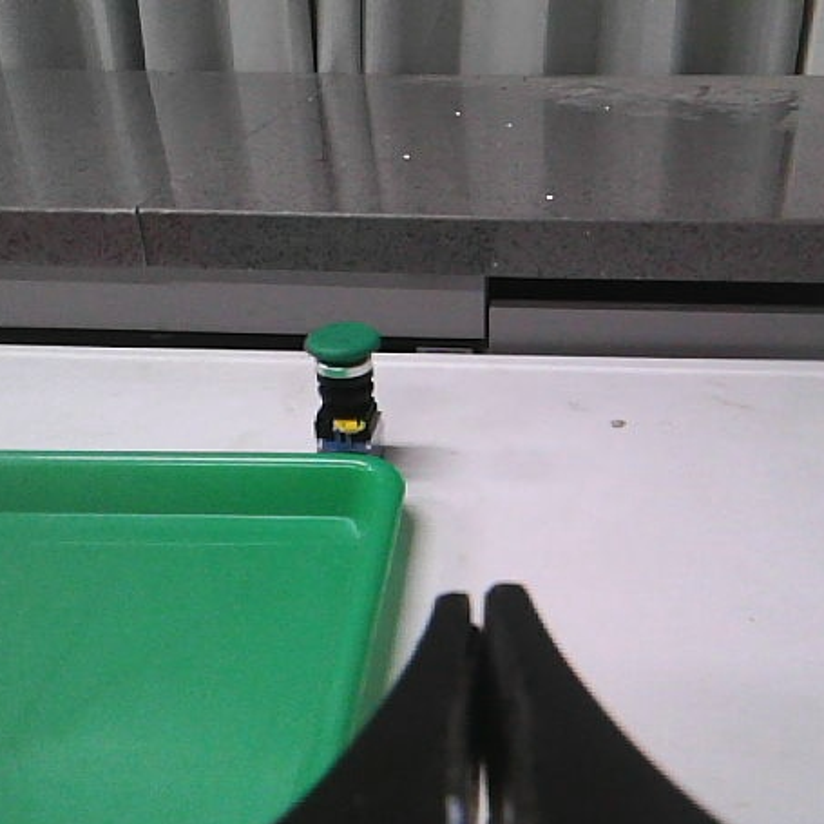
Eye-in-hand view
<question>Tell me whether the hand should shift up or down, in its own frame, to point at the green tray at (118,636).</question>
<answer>down</answer>
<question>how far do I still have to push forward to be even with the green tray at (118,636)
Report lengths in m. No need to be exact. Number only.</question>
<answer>0.22</answer>
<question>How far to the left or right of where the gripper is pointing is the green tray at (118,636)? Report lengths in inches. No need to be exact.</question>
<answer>6 to the left</answer>
